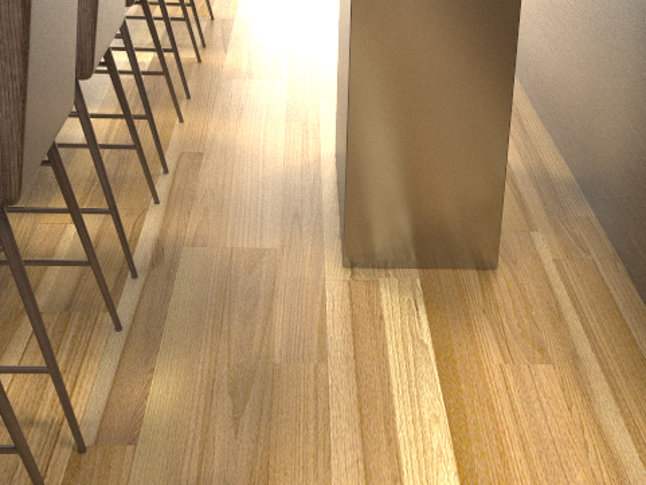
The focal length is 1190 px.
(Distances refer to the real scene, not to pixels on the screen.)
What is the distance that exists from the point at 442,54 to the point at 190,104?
50.3 inches

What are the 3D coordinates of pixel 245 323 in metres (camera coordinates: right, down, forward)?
(-0.14, 0.15, 2.18)

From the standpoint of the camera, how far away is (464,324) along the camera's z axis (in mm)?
2188

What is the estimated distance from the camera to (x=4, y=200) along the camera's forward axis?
162 cm

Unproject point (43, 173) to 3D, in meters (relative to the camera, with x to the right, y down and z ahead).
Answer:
(-0.64, -0.16, 2.84)

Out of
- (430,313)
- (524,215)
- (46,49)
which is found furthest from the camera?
(524,215)

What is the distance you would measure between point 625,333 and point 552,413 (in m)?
0.33

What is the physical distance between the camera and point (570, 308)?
226cm

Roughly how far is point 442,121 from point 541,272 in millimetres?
386

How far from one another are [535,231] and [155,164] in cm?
94

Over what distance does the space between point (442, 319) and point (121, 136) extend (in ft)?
4.00

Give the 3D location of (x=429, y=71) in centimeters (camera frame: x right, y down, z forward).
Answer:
(20, -32, 224)

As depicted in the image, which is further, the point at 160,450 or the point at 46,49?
the point at 160,450

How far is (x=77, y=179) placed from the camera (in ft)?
9.22

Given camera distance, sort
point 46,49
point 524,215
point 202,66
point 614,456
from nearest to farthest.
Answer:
point 46,49
point 614,456
point 524,215
point 202,66

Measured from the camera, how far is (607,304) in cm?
227

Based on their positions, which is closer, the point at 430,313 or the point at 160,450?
the point at 160,450

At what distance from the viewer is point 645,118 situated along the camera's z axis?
230cm

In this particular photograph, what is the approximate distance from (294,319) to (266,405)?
0.98 ft

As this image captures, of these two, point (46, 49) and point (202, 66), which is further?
point (202, 66)

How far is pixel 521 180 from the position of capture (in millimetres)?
2881

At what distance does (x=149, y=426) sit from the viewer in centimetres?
187

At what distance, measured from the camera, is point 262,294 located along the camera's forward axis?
229 cm
